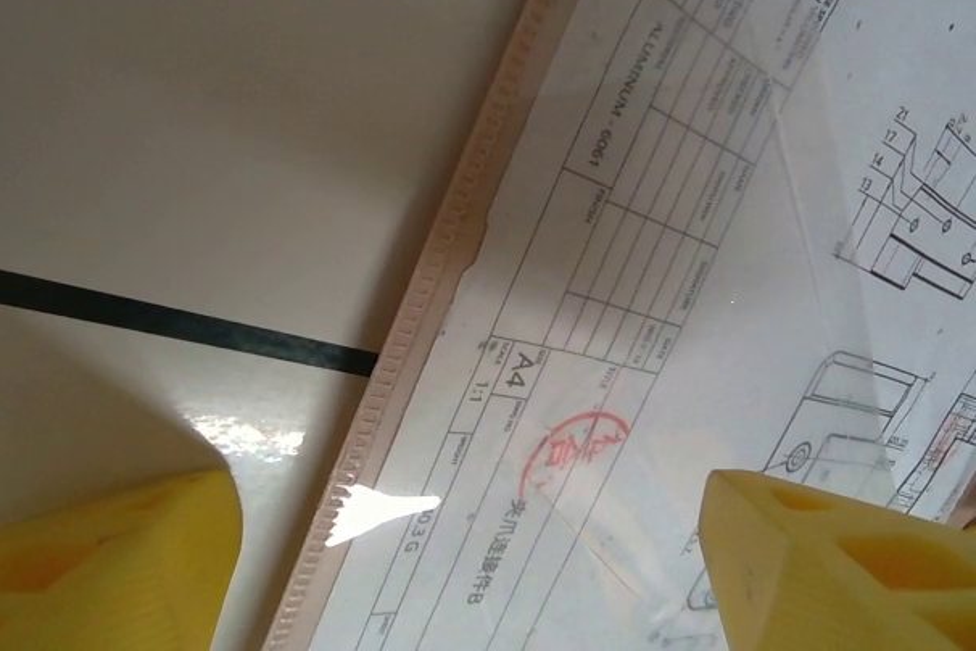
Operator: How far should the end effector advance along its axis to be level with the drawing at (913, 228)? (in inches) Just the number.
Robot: 2.3
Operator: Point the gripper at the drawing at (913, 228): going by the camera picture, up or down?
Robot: up
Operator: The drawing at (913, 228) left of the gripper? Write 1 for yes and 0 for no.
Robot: 0
